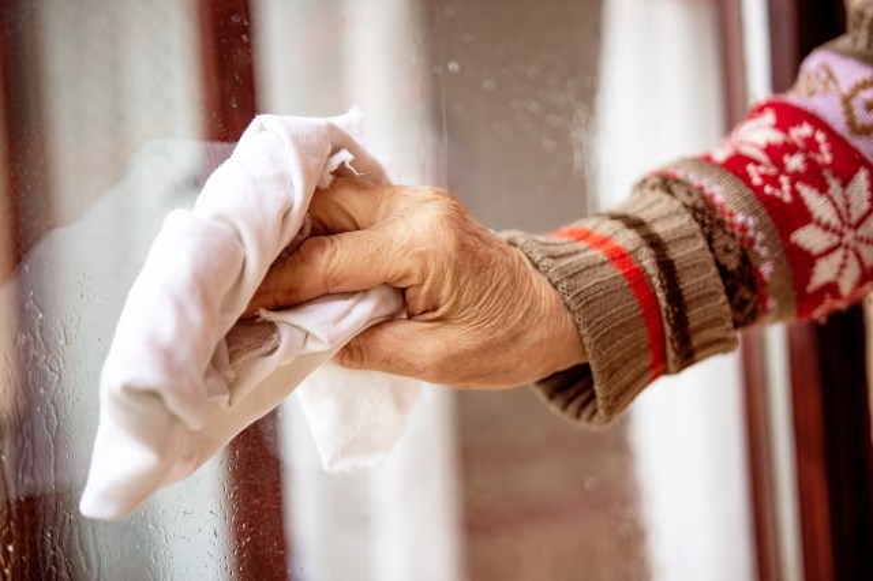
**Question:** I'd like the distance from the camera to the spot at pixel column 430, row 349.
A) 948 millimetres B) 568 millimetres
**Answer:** B

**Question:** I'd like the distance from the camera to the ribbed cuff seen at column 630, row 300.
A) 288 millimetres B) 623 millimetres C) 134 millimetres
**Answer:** B

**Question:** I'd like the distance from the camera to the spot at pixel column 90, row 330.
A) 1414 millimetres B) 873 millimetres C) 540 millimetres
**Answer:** C

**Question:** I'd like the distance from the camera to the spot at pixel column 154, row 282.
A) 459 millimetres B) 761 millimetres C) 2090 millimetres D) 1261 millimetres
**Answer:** A

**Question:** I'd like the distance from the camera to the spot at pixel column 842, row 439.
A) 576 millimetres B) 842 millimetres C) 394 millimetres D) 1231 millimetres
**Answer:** B

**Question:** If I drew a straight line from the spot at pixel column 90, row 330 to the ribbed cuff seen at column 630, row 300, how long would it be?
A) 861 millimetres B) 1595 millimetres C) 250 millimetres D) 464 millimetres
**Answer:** C

